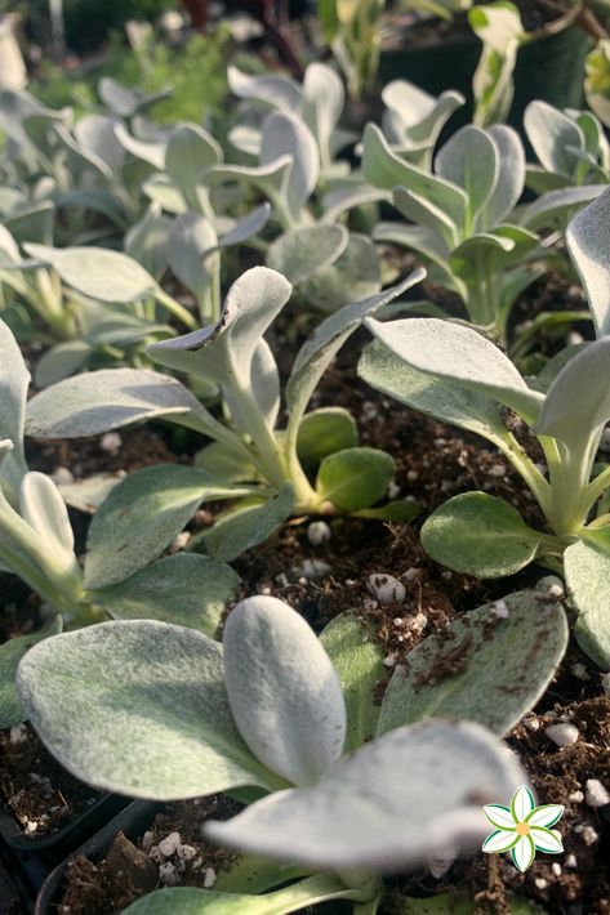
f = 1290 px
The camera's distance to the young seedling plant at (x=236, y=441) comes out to 345mm.
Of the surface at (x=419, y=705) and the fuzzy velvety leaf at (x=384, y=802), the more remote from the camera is the surface at (x=419, y=705).
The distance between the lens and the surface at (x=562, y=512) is 296mm.
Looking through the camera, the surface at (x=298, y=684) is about 240mm away.
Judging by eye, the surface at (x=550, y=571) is 304mm from the camera.
